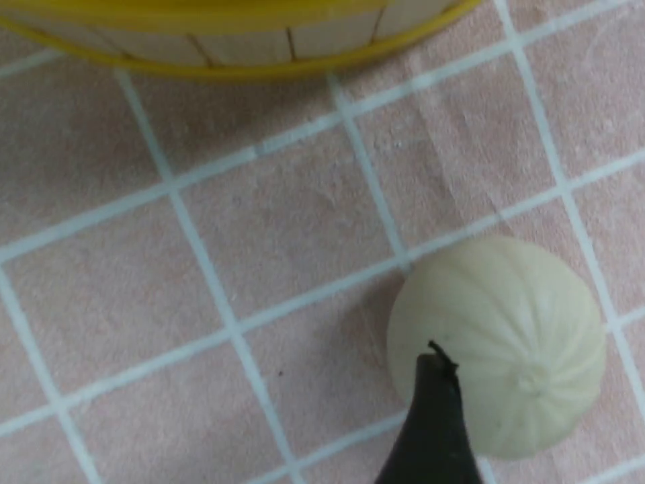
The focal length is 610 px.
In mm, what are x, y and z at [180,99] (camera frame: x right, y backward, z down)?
(-38, -167, -38)

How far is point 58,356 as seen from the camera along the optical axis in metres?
0.171

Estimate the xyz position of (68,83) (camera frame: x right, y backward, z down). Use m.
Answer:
(-0.066, -0.165, -0.041)

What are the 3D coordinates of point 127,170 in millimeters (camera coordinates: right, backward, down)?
(-52, -167, -19)

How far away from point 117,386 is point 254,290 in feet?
0.149

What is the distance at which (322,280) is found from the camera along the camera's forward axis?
6.79 inches

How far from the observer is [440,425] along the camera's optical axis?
90 mm

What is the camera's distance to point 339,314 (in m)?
0.173

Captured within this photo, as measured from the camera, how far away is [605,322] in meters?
0.176

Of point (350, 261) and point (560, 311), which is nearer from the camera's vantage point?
point (560, 311)

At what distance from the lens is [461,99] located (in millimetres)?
170

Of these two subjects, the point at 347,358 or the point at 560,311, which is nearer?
the point at 560,311

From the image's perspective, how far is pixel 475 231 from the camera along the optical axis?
0.173 meters

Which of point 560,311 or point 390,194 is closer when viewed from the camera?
point 560,311

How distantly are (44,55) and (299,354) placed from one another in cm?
10.4

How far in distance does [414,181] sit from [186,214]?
64 millimetres

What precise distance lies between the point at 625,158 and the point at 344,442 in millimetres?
117

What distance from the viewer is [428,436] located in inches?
3.45

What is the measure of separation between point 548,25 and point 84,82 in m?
0.128

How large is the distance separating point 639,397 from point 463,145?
0.094 m

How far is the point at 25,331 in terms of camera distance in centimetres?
17.0
